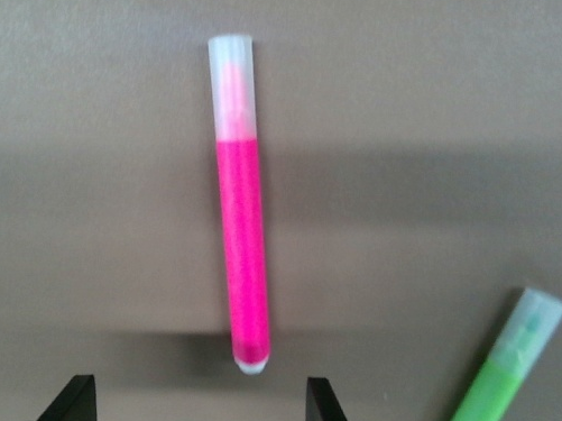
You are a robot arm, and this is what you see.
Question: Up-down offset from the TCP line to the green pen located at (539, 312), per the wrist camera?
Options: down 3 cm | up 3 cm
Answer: up 3 cm

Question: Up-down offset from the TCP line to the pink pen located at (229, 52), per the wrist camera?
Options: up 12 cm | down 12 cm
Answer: up 12 cm

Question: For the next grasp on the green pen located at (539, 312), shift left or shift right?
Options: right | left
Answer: right

